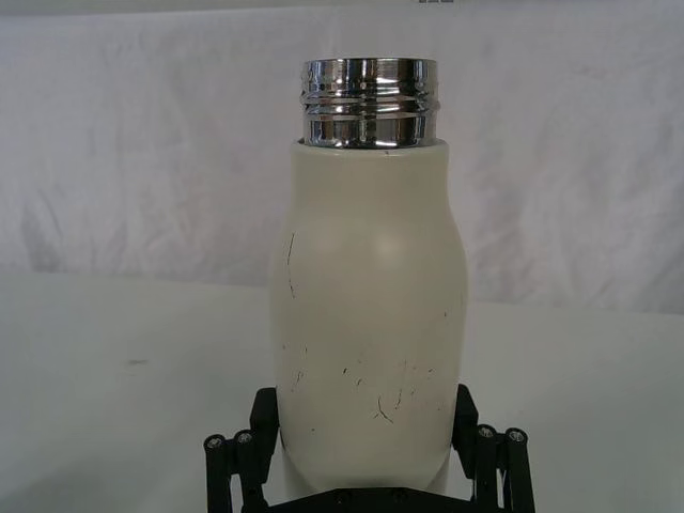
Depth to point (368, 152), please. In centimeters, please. 10.9
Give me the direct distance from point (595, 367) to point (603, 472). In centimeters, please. 12.2
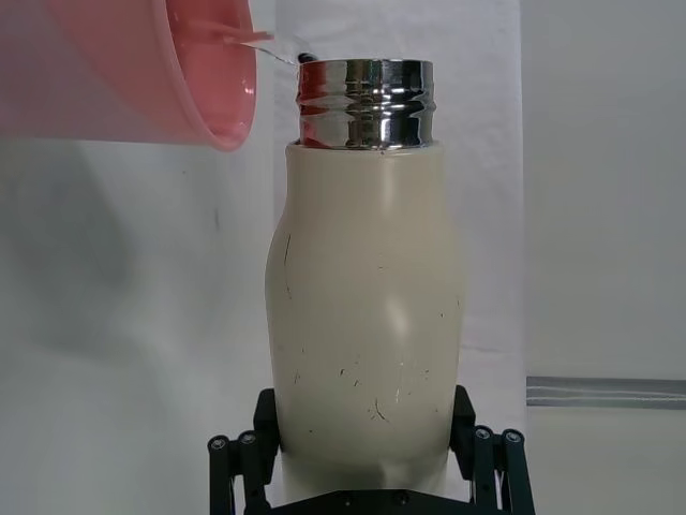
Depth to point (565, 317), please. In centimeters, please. 70.1
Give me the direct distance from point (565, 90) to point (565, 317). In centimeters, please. 37.1
